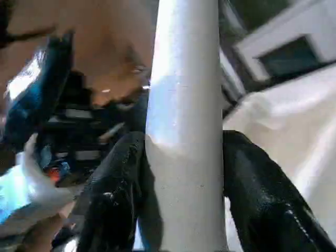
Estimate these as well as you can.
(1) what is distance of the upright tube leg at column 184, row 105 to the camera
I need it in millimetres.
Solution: 90 millimetres.
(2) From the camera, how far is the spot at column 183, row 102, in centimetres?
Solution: 9.1 centimetres.
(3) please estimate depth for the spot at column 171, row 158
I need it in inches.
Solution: 3.3 inches.
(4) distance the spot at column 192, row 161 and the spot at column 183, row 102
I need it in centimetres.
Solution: 2.6 centimetres.
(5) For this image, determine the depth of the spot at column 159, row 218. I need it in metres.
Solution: 0.078 metres.
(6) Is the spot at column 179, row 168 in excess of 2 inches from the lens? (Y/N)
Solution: Y.
